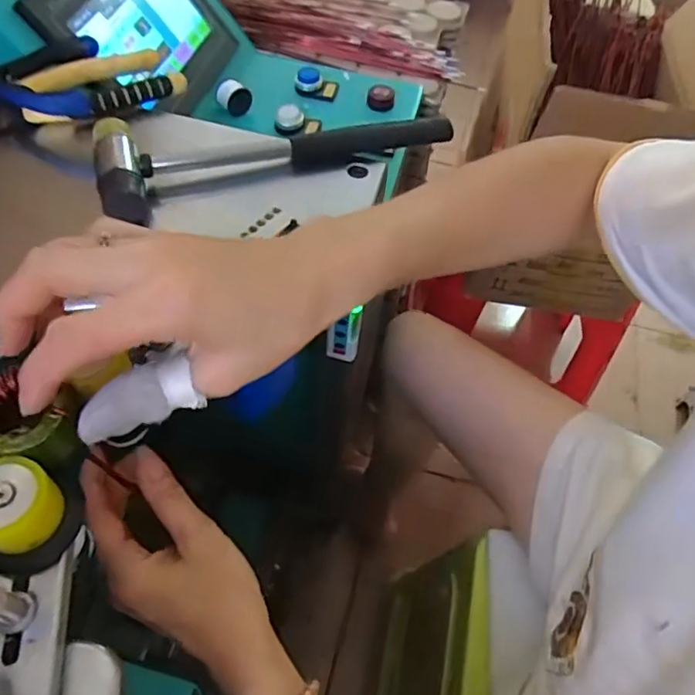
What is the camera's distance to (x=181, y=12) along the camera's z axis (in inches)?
23.02

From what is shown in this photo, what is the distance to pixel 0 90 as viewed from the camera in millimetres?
416

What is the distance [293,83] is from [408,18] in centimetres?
24.8

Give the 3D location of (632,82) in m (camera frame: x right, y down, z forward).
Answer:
(0.391, -0.364, 0.807)

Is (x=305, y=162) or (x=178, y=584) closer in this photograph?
(x=178, y=584)

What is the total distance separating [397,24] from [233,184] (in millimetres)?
470

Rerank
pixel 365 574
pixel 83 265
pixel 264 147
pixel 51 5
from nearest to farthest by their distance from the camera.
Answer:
pixel 83 265 → pixel 264 147 → pixel 51 5 → pixel 365 574

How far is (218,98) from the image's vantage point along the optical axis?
1.950 ft

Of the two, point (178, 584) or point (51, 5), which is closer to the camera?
point (178, 584)

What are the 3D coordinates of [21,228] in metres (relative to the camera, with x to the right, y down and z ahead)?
(-0.242, -0.089, 0.437)

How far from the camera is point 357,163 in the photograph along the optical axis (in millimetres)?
442

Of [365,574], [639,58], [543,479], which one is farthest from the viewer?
[365,574]

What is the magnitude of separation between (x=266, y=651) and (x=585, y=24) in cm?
85.3

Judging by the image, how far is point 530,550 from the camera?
582 mm

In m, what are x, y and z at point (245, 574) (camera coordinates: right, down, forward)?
(-0.060, 0.134, 0.348)

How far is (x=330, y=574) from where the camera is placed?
37.71 inches

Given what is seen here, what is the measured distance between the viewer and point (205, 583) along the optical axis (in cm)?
33.0

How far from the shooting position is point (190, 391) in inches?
10.31

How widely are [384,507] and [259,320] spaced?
82.5cm

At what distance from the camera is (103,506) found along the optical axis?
1.110 ft

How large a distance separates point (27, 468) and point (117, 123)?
0.255m

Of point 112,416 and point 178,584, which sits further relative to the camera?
point 178,584

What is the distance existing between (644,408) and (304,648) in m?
0.856
